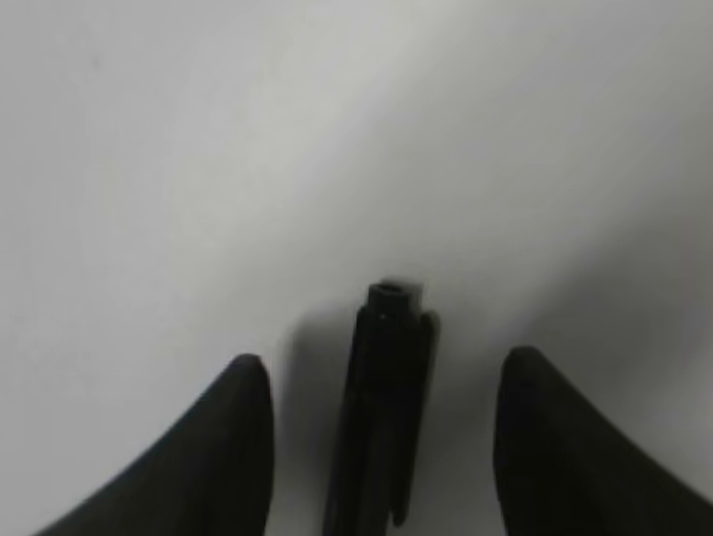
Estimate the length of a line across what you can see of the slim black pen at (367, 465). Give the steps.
Real size: about 1.5 cm
Edges: (333, 460), (412, 473)
Apparent size = sqrt((412 - 333)^2 + (473 - 460)^2) = 80 px
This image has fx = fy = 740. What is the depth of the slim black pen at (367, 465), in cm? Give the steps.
Distance = focal length * real size / apparent size = 740 * 1.5 / 80 = 13.9 cm
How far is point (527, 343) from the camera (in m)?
0.13
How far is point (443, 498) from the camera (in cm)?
13.9
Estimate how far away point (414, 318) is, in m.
0.13
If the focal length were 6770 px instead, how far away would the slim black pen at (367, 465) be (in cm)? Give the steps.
Distance = focal length * real size / apparent size = 6770 * 1.5 / 80 = 126.9 cm
